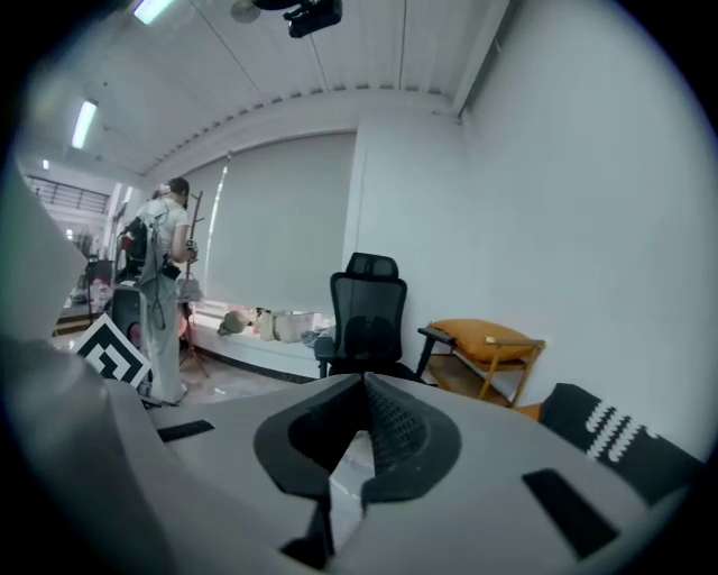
Input: Check whether the distance from the camera to the surface at (493, 388) is below 50 centimeters. Write 1 for yes and 0 for no.
Output: 0
Input: Checking: how far is the surface at (256, 366) from my camera right now?
Output: about 150.5 centimeters
Input: What's nearer the camera in this picture, the surface at (395, 336) or the surface at (484, 354)?
Output: the surface at (484, 354)
Input: Depth check: is the surface at (505, 308) in front of the surface at (453, 364) from the camera's point of view? Write 1 for yes and 0 for no.
Output: 1
Input: Taking depth into account, what's the distance between the surface at (395, 336) and the surface at (505, 308)?
Output: about 75.7 centimeters
